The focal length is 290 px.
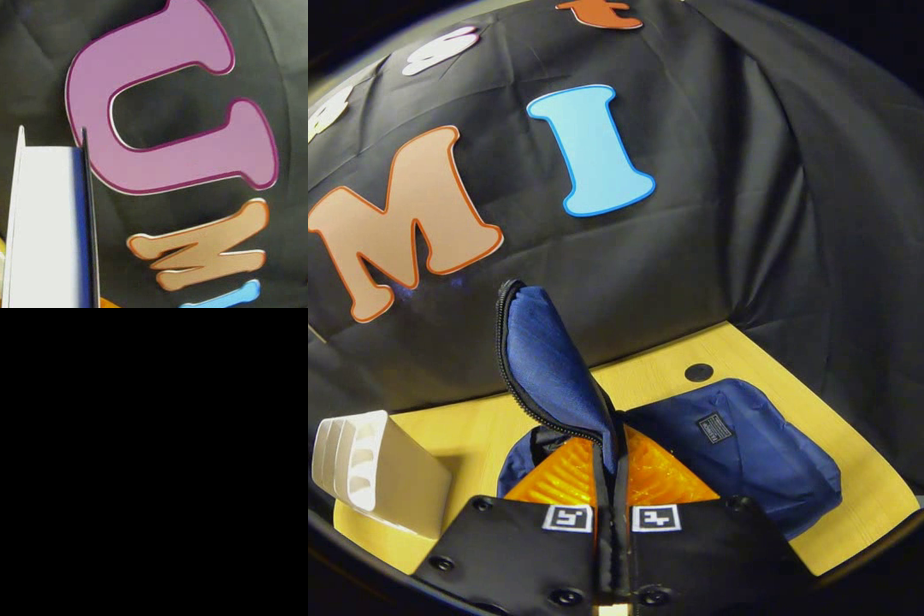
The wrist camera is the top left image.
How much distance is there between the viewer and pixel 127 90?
38.0cm

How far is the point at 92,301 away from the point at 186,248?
1.617 feet

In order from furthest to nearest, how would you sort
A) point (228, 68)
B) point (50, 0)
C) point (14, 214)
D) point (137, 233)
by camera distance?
point (137, 233)
point (228, 68)
point (50, 0)
point (14, 214)

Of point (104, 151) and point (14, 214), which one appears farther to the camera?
point (104, 151)

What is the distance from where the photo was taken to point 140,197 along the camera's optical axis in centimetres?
47.4

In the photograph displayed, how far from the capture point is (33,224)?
108 millimetres

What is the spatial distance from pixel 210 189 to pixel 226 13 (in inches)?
12.41

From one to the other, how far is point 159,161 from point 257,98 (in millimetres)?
193

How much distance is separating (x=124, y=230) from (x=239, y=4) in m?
0.465

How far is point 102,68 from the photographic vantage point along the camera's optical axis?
0.362 m

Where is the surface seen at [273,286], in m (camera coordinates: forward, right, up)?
(0.714, 0.393, -0.412)

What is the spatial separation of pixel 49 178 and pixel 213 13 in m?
0.352

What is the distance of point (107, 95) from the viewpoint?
379 millimetres

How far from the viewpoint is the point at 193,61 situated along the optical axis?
14.84 inches

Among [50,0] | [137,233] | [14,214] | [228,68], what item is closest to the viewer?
[14,214]

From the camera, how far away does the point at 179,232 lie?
52.5 cm

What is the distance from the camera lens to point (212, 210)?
1.685 feet

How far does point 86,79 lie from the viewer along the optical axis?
0.366m

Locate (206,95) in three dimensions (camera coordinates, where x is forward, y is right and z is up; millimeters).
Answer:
(404, 81, 94)

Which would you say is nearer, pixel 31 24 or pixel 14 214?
pixel 14 214

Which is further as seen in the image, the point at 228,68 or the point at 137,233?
the point at 137,233

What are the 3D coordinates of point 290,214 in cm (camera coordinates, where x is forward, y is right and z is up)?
(56.7, 31.2, -13.5)

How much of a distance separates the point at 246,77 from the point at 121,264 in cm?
46.5
